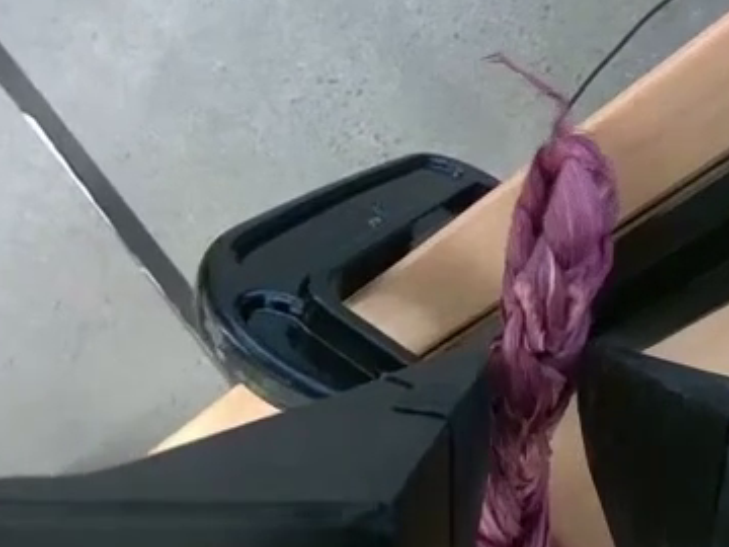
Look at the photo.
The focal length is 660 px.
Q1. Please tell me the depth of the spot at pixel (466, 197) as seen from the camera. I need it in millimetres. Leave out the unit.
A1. 206

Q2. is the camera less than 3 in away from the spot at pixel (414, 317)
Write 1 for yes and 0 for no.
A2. 0

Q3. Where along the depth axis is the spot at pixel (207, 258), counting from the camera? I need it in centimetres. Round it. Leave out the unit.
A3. 15

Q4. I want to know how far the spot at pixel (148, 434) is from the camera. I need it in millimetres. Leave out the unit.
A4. 1479

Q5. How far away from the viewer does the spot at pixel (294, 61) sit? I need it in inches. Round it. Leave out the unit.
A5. 41

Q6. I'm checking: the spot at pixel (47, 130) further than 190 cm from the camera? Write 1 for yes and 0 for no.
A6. 0

